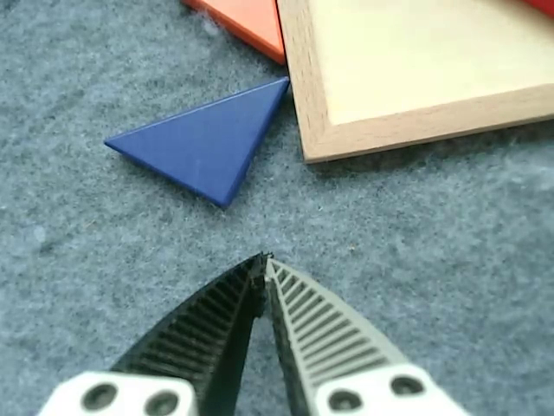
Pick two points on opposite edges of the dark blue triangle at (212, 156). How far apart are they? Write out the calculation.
True span ≈ 3.3 cm
Endpoints: (196, 109), (229, 202)
Span in pixels = √((229 − 196)² + (202 − 109)²) = 99 px
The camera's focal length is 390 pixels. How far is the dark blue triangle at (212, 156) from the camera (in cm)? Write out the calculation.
Distance from the camera = focal length × true span ÷ span in pixels = 390 × 3.3 ÷ 99 = 13.0 cm
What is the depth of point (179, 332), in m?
0.093
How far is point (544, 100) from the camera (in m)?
0.120
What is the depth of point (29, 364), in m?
0.140
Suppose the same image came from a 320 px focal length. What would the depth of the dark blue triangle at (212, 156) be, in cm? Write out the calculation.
Distance from the camera = focal length × true span ÷ span in pixels = 320 × 3.3 ÷ 99 = 10.7 cm
